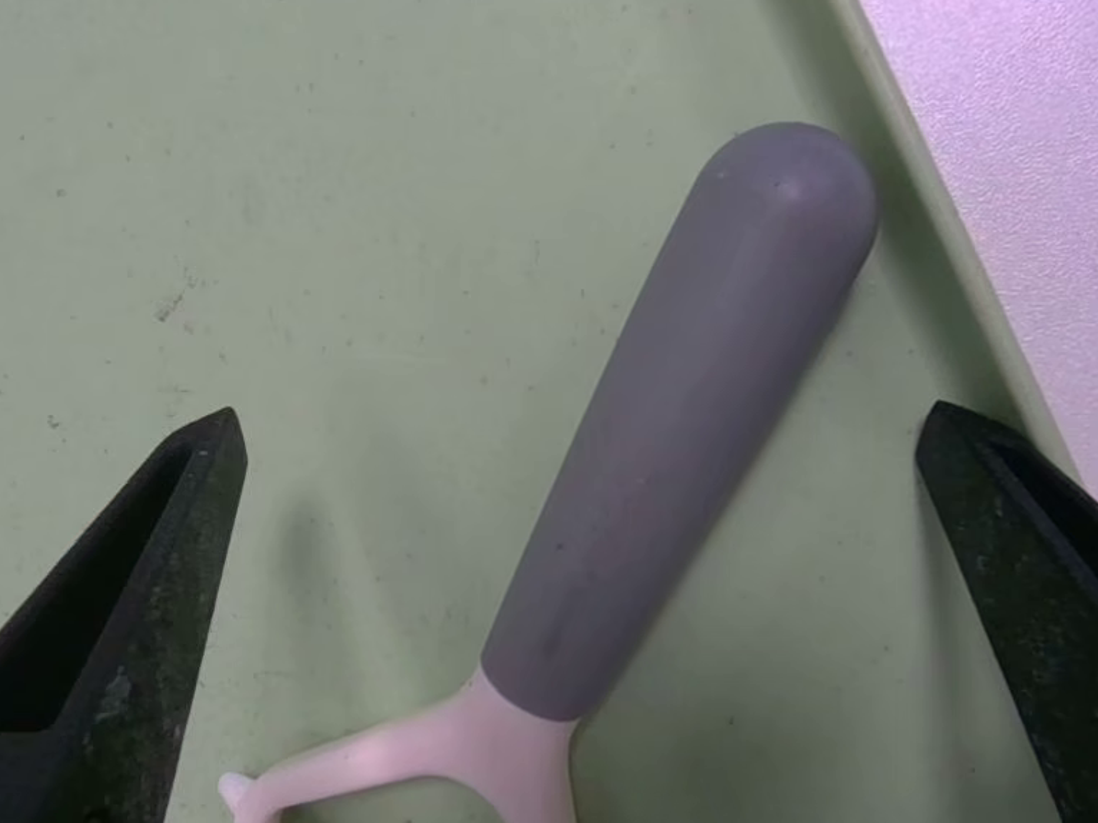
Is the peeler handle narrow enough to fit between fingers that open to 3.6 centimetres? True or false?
True
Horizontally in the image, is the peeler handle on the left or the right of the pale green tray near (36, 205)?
Right
